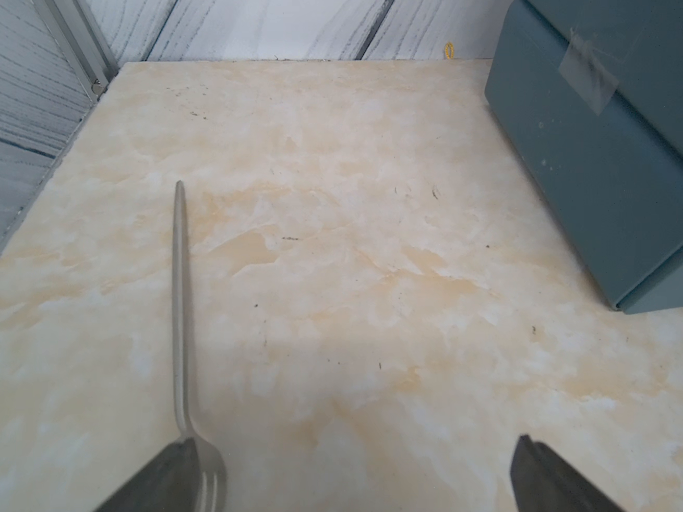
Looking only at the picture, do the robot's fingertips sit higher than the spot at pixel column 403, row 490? yes
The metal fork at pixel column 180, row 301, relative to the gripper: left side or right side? left
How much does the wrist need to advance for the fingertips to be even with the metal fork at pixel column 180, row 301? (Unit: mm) 98 mm
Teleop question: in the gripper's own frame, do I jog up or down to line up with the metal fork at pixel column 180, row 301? down
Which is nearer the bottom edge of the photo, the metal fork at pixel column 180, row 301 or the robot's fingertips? the robot's fingertips
